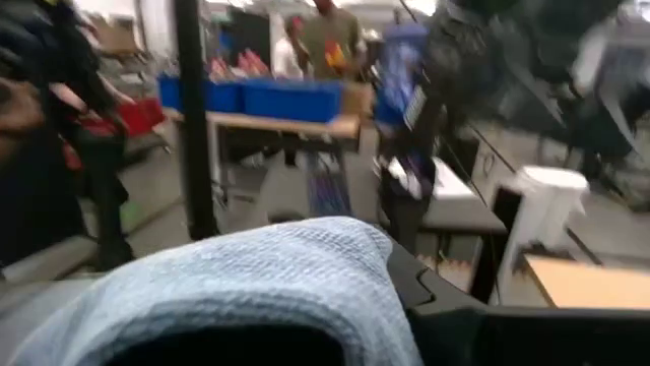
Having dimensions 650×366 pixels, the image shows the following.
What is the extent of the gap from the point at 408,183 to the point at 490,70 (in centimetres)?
29.7

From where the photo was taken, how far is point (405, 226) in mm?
554

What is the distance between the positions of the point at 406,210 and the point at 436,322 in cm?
50.3

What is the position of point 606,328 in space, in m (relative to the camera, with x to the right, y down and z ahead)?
(0.030, 0.016, 0.035)

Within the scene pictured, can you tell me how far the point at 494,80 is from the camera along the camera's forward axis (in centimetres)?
25.1

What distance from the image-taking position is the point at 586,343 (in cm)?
3.5

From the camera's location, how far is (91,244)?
2416mm

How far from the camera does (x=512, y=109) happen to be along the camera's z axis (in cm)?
24.7

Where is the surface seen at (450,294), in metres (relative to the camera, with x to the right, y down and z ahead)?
(0.024, 0.021, 0.064)

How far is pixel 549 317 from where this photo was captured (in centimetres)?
3.5

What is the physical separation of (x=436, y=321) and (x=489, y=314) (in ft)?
0.051

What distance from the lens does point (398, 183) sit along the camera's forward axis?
0.542 metres

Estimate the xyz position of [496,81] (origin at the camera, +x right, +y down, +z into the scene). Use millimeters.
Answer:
(130, -78, 251)

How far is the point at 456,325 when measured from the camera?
0.050 meters

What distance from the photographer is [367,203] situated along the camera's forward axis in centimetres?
104.7
